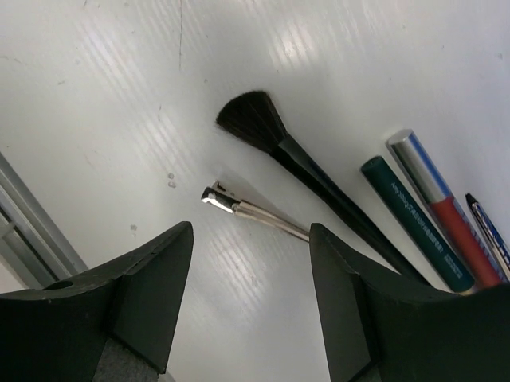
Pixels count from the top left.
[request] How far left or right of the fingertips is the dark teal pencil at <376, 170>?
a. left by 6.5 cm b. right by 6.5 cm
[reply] b
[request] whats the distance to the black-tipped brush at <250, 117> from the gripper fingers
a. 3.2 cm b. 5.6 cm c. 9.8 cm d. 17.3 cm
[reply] b
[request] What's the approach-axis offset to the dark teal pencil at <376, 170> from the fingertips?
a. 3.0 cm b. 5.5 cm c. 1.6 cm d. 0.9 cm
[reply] a
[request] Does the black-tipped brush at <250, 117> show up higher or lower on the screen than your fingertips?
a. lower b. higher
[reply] b
